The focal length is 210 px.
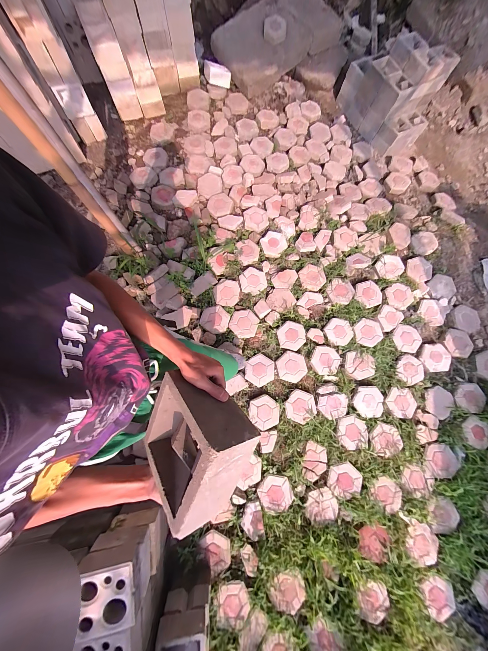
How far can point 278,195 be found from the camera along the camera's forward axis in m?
1.777

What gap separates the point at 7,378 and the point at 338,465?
63.60 inches

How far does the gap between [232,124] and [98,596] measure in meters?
3.060

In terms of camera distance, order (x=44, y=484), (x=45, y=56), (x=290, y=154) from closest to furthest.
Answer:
(x=44, y=484)
(x=45, y=56)
(x=290, y=154)

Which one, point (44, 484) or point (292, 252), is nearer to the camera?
point (44, 484)

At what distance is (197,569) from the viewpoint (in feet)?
3.748

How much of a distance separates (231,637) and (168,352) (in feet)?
5.622

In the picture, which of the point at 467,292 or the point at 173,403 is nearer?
the point at 173,403

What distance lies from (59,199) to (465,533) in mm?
2200

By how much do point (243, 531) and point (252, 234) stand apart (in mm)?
1987

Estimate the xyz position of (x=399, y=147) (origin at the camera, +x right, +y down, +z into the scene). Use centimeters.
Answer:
(141.4, -161.7, 192.6)

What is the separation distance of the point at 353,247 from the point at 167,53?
2.164 m

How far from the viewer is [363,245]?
1682 millimetres

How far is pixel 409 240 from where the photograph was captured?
1674 mm

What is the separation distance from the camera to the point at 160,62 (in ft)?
5.849

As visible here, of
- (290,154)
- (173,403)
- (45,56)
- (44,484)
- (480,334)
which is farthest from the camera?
(290,154)

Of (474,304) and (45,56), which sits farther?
(474,304)

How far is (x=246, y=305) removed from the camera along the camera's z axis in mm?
1580

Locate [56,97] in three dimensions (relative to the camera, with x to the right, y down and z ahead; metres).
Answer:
(-1.241, -1.502, 1.401)

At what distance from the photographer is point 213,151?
1824mm

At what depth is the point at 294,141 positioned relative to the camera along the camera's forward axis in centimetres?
201.0

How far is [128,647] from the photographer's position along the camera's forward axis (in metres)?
0.734

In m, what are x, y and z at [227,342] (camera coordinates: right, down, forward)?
(-0.120, 0.123, 1.507)
